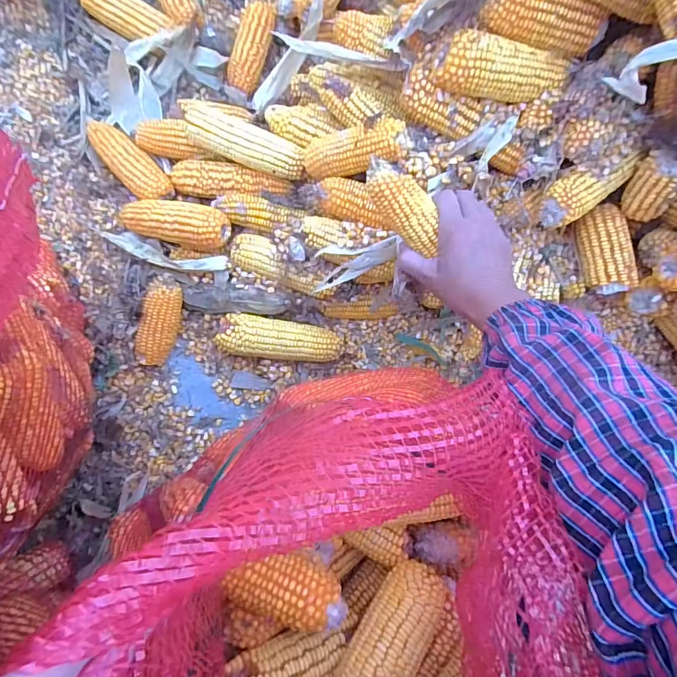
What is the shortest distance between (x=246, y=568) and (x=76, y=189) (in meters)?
0.550

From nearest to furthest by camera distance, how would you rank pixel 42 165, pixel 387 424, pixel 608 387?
pixel 387 424, pixel 608 387, pixel 42 165

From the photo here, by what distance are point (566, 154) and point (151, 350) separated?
53.4 cm

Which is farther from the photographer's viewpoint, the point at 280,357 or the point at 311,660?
the point at 280,357

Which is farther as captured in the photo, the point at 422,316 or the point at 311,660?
the point at 422,316

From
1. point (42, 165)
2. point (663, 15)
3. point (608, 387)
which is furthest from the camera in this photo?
point (42, 165)

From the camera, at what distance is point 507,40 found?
386 mm

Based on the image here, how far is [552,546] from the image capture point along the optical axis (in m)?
0.226

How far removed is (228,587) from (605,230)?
0.518 metres

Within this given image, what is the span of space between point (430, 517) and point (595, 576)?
0.464ft

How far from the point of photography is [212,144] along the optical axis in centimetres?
52.1

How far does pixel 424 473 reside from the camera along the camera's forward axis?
0.671 ft

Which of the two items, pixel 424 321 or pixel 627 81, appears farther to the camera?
pixel 424 321

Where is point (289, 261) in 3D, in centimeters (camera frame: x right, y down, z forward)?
(-6.1, -9.5, 51.4)

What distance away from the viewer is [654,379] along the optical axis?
27.9 centimetres

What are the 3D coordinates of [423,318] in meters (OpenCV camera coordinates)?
(0.117, -0.028, 0.572)

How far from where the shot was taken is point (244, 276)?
0.540m

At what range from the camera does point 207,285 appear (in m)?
0.546

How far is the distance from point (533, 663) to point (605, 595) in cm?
5.4

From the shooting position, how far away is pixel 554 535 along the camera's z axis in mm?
229

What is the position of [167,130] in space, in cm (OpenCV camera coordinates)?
(-22.6, -27.5, 55.1)

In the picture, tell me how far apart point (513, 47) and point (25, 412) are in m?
0.537

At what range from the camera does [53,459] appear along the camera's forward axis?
377mm
